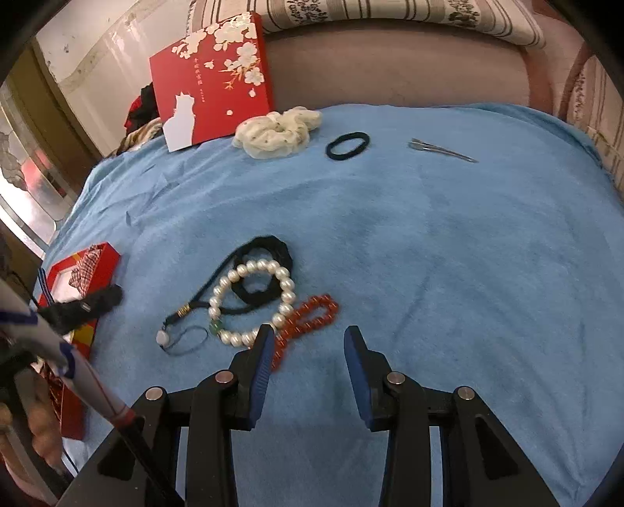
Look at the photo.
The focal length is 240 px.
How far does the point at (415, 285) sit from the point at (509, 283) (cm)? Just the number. 8.1
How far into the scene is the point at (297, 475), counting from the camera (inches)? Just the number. 4.2
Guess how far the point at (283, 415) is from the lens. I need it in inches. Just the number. 5.1
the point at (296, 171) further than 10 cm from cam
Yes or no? yes
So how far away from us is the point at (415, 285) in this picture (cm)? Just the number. 15.6
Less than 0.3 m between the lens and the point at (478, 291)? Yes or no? yes
